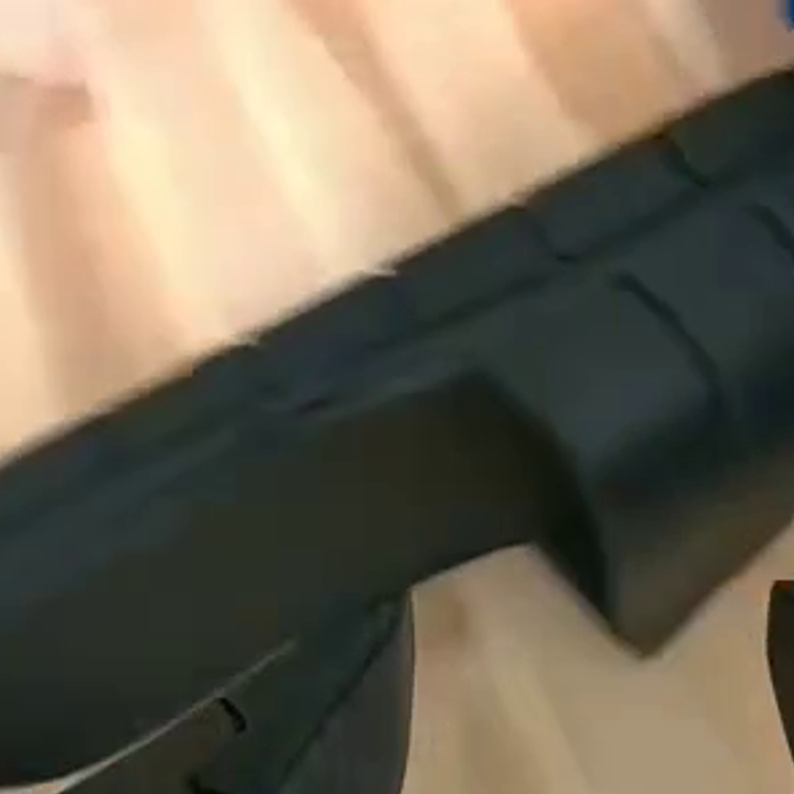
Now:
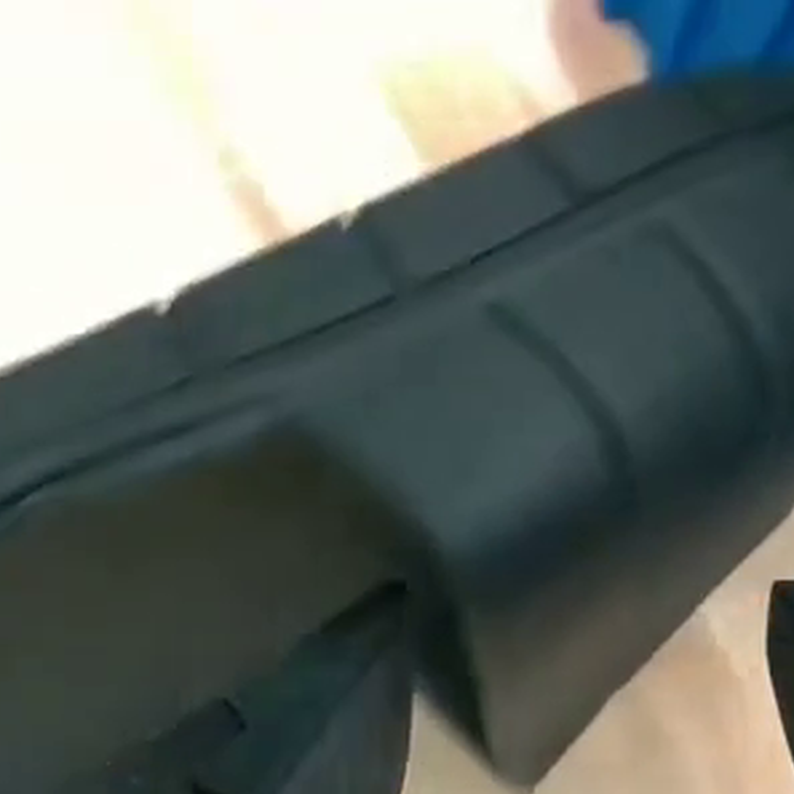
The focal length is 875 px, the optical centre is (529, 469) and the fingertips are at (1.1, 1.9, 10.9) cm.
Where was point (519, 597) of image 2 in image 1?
[640, 502]
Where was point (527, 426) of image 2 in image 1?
[646, 370]
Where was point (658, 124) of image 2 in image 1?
[768, 122]
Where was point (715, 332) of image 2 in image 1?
out of view
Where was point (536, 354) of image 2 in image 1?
[655, 314]
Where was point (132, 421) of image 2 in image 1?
[362, 364]
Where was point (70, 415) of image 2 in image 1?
[318, 360]
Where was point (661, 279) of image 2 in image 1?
[757, 252]
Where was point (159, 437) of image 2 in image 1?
[380, 376]
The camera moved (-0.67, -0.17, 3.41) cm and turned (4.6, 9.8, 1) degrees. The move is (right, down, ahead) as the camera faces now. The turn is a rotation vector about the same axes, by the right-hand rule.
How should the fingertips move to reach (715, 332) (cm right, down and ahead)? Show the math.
Same point in image 1: out of view, so can't triangulate
Depth by eye ~ 11.4 cm
Right of the camera = (x - centre x) * depth / focal length = (715 - 529) * 11.4 / 875 = 2.4 cm
Down from the camera = (y - centre y) * depth / focal length = (332 - 469) * 11.4 / 875 = -1.8 cm
From the fingertips = (right, down, depth) - fingertips = (2.4, -1.8, 11.4) - (1.1, 1.9, 10.9) = (1.3, -3.7, 0.5) cm
Between the fingers? no
